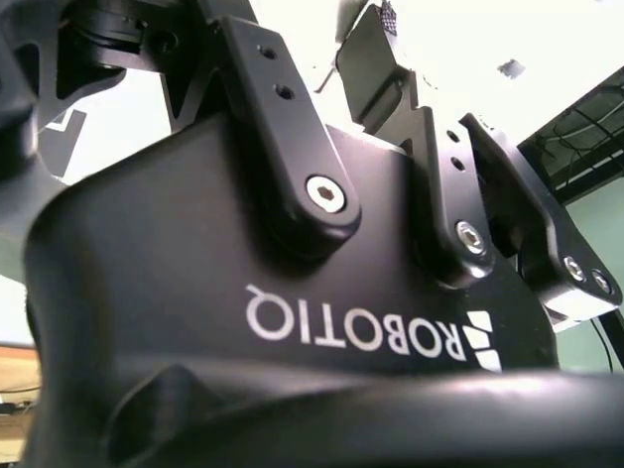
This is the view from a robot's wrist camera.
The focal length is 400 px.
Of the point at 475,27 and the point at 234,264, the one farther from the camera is the point at 475,27.
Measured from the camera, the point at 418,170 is 10.0 cm away.
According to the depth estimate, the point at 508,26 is 14.3 cm from the camera.
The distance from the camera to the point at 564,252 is 10.9 cm.
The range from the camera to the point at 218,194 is 7.0 cm.
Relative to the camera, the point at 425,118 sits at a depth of 11.2 cm.
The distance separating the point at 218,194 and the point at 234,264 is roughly 1.4 cm.
